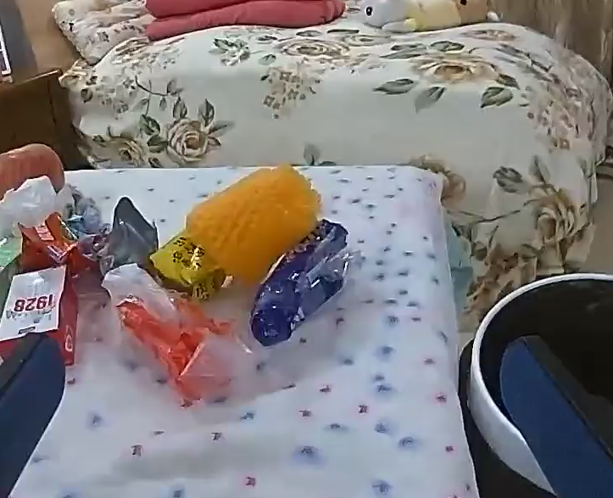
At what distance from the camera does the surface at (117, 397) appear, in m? roughly 0.293 metres
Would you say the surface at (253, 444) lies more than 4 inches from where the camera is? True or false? true
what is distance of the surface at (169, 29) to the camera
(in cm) roughly 143.6 centimetres
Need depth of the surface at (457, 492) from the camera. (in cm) roughly 23.1 centimetres
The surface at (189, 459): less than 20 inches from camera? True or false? true
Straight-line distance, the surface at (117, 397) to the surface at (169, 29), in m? roughly 1.399 metres
